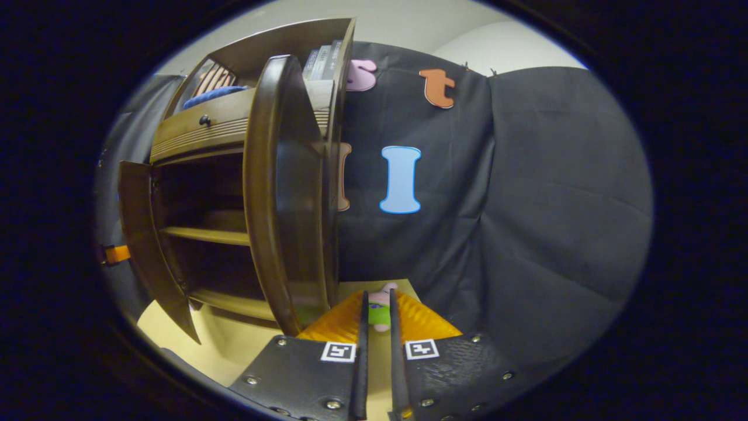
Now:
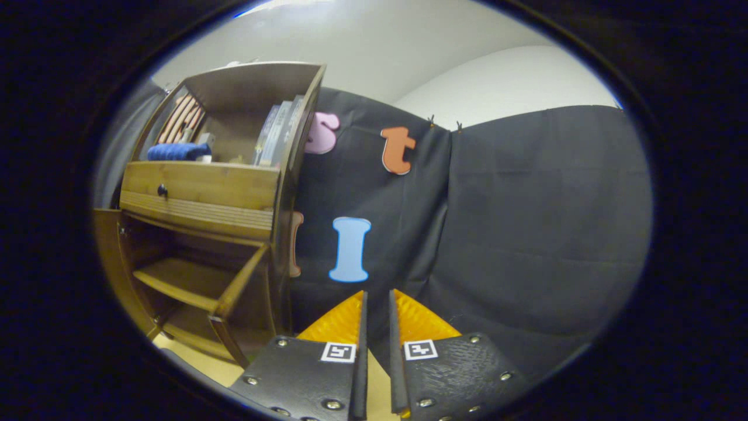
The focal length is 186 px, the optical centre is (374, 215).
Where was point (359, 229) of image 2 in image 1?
[409, 157]
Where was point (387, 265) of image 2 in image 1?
[439, 196]
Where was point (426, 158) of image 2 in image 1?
[468, 97]
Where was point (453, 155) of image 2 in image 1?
[493, 96]
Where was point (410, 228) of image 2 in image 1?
[460, 161]
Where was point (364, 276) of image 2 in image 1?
[417, 207]
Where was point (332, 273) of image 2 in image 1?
[383, 204]
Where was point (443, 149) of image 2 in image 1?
[483, 90]
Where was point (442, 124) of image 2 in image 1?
[477, 70]
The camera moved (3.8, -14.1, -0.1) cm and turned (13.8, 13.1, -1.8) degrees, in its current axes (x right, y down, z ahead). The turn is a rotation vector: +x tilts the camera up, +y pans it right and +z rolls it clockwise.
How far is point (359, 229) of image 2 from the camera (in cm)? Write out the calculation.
In image 1: (409, 157)
Lens distortion: too large to triangulate
Depth ~ 76.1 cm
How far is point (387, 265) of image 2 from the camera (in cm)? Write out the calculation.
In image 1: (439, 196)
Lens distortion: too large to triangulate
Depth ~ 80.2 cm
